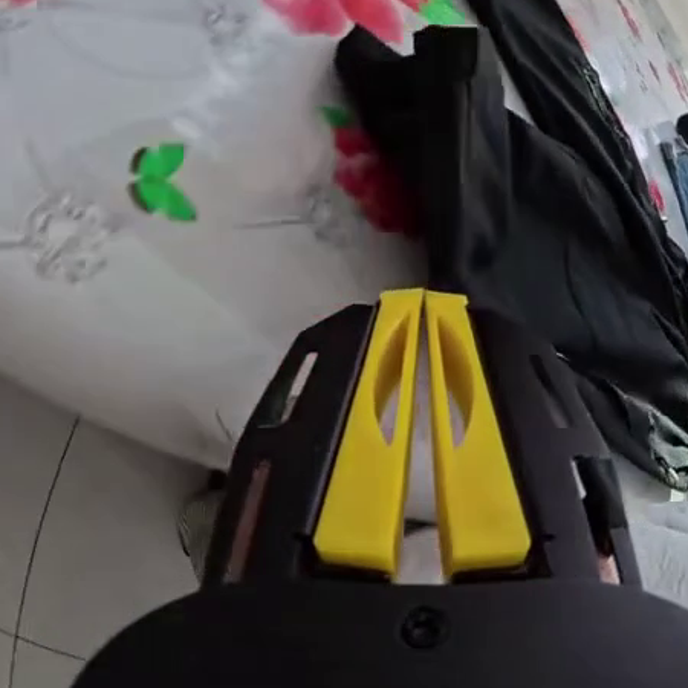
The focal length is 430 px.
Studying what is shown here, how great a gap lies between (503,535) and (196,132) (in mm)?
193

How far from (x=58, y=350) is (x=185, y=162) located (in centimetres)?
9.2

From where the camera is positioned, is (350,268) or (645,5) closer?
(350,268)

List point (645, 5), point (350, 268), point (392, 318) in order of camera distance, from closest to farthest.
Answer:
point (392, 318)
point (350, 268)
point (645, 5)

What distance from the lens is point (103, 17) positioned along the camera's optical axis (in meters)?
0.15

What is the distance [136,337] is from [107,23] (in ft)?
0.48

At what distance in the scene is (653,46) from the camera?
3.193ft

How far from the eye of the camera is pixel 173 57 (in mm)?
171

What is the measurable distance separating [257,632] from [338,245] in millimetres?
183

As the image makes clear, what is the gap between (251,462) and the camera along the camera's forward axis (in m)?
0.08

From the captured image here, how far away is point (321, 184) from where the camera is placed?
0.21 meters

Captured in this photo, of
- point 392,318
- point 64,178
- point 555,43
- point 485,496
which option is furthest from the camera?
point 555,43

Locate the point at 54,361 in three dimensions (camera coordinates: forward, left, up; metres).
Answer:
(0.141, 0.107, -0.009)

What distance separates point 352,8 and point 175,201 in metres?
0.19

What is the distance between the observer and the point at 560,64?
14.68 inches

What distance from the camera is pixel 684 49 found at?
1.26m

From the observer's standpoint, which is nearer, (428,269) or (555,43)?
(428,269)

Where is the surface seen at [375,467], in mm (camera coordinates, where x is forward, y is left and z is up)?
(77, -5, -22)

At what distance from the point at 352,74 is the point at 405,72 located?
33 mm

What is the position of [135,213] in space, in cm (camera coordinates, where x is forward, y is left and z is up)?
(16.0, 8.6, 4.9)

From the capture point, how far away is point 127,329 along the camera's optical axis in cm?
15.6

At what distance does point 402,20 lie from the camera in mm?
260

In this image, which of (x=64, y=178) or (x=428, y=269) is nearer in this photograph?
(x=64, y=178)
